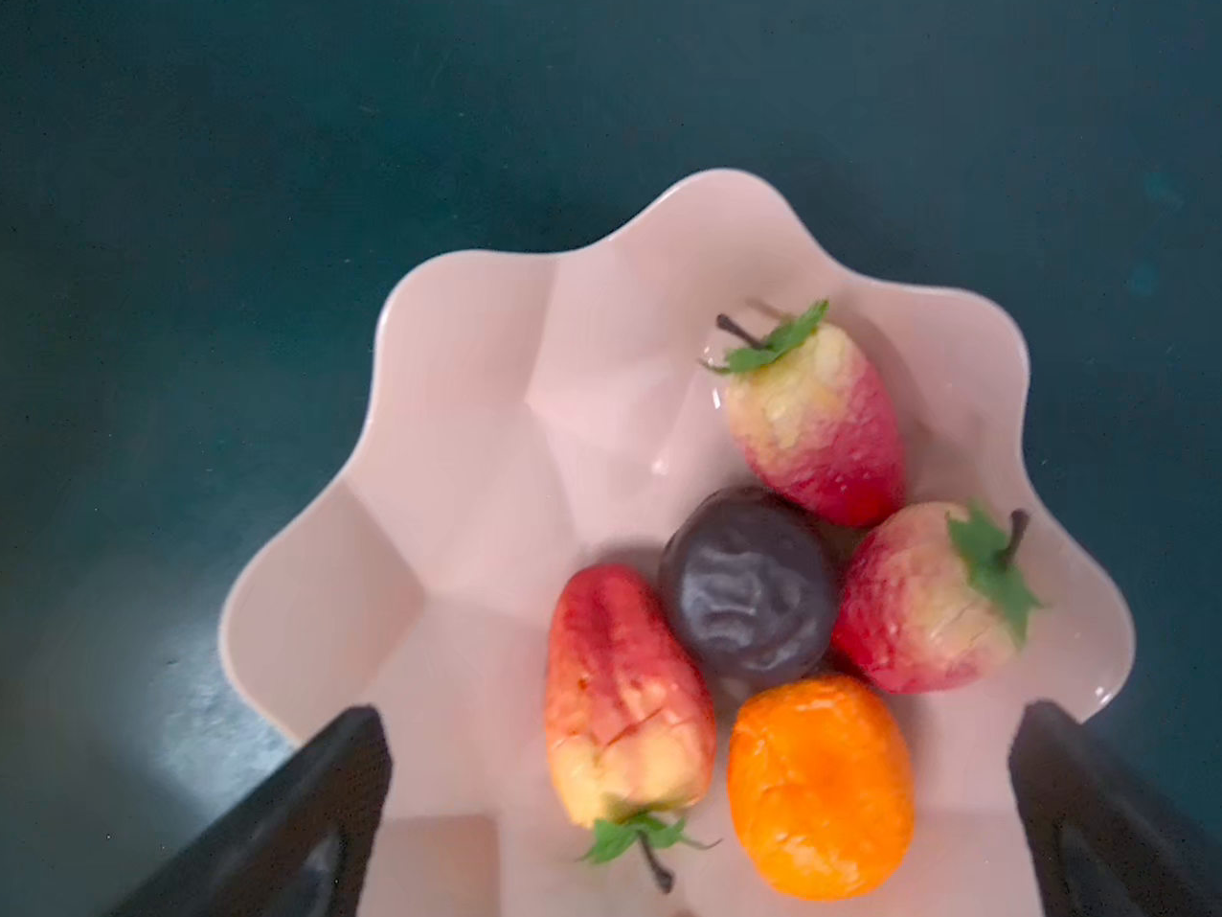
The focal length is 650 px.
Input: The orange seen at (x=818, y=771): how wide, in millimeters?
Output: around 58mm
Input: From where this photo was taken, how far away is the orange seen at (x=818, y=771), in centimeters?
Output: around 19.9cm
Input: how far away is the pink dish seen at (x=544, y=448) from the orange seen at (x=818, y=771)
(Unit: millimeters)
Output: around 135mm
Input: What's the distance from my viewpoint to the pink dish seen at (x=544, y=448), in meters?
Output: around 0.240m
